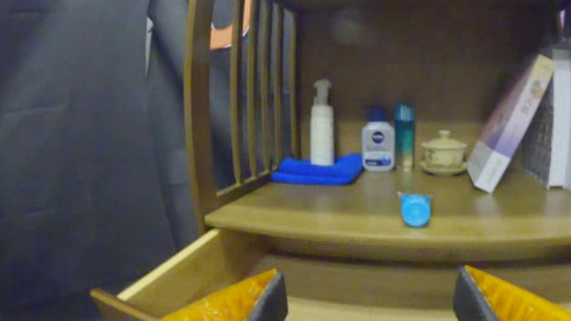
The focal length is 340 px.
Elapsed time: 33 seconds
**distance from point (99,76) to point (569,296) (cm)?**
128.5 centimetres or so.

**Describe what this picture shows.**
A gripper with orange fingers faces a wooden shelf holding bottles, a folded blue cloth, a lidded cup and some boxes, with an open drawer below.

**Is point (422,263) less than 30 centimetres away from where the picture was taken? (yes/no)**
no

**Is the countertop at (327,217) more than 50 centimetres from where the picture was taken? (yes/no)**
no

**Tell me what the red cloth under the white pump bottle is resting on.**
The cloth under the white pump bottle is blue, not red, and it rests on the wooden shelf.

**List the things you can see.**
Bottles, blue cloth, lidded cup, blue-capped tube, boxes, wooden shelf, drawer, dark curtain, gripper fingers

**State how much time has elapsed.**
33 seconds have elapsed.

